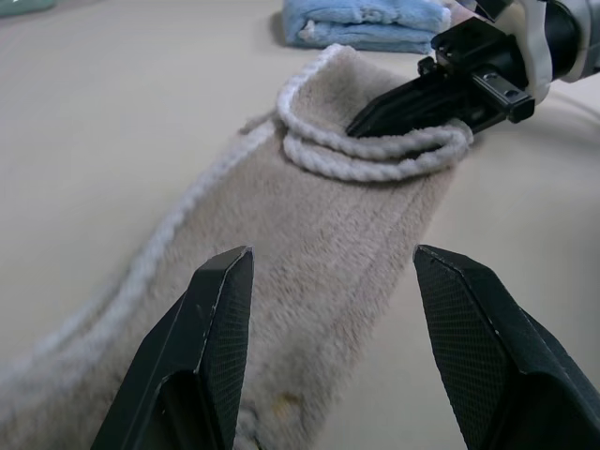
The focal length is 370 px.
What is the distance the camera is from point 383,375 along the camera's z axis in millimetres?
131

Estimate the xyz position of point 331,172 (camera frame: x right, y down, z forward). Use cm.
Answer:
(1.7, -3.0, 20.6)

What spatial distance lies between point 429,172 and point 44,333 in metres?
0.199

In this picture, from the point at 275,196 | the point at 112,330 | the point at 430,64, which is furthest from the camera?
the point at 430,64

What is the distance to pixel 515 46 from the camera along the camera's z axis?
0.214 m

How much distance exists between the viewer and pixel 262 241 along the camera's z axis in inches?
6.82

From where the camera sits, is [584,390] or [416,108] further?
[416,108]

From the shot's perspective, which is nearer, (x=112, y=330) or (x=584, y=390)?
(x=584, y=390)

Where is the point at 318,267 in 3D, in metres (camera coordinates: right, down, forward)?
(0.008, 0.018, 0.164)

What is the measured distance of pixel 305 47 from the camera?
1.245ft

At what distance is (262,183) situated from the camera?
20.2cm

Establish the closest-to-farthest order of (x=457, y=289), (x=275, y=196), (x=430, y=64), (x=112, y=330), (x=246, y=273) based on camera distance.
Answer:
(x=457, y=289) < (x=246, y=273) < (x=112, y=330) < (x=275, y=196) < (x=430, y=64)

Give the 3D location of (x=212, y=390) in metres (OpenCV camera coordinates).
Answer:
(-0.015, 0.028, 0.063)

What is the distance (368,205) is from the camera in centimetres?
19.7

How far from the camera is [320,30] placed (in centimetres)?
36.4

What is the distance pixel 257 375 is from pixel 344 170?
119mm

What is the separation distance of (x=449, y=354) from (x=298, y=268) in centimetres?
8.8

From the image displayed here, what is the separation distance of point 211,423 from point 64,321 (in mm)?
108

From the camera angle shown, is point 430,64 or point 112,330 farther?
point 430,64

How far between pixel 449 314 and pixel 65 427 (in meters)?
0.118

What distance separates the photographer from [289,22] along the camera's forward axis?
1.218 ft

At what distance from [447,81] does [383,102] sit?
4.1 cm

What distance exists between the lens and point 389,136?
222mm
